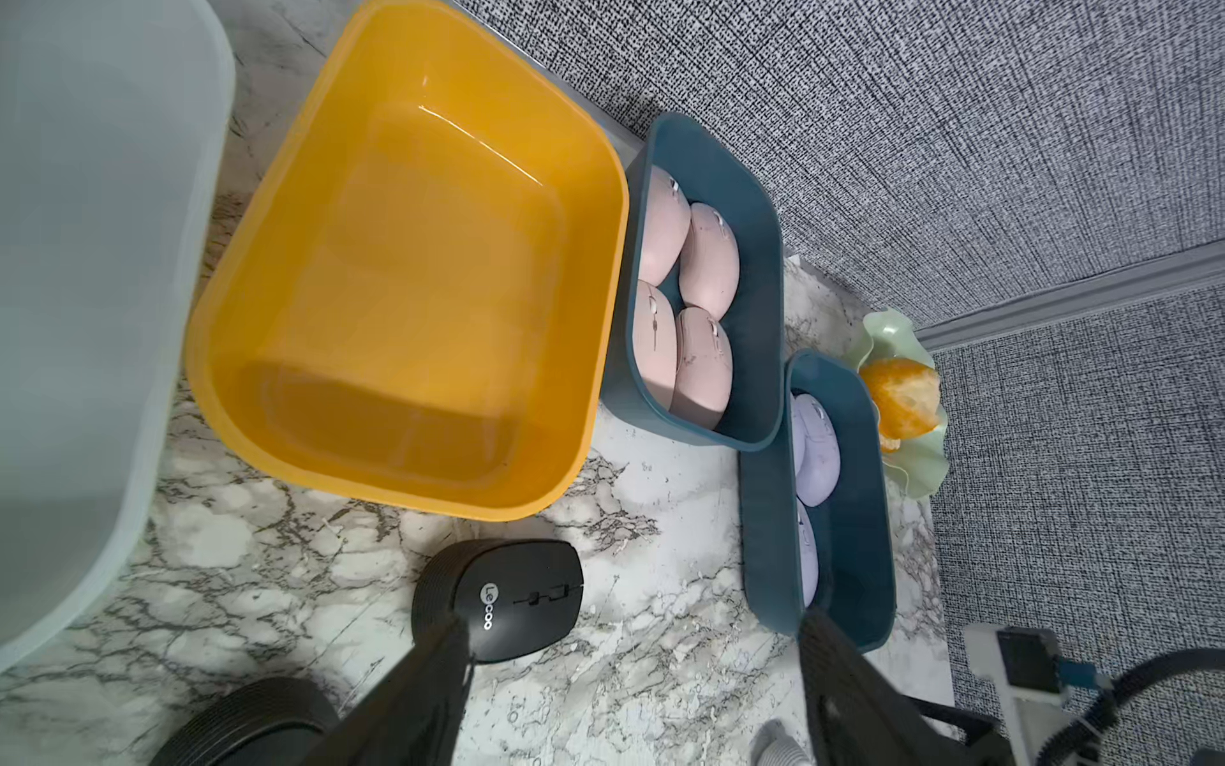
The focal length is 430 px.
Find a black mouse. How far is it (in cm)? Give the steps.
Pixel: (508, 583)
Opposite edges: (413, 601), (581, 601)
Apparent span = 581 - 413 = 168 px
True span ≈ 9.3 cm
Depth = focal length × true span / apparent span = 430 × 9.3 / 168 = 23.8 cm
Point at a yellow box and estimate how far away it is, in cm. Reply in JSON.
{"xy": [397, 333], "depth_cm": 23.8}
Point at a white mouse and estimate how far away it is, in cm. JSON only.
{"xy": [818, 472], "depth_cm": 40.8}
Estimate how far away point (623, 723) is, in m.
0.279
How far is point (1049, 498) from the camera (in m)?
0.586
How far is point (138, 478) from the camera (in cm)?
13.0
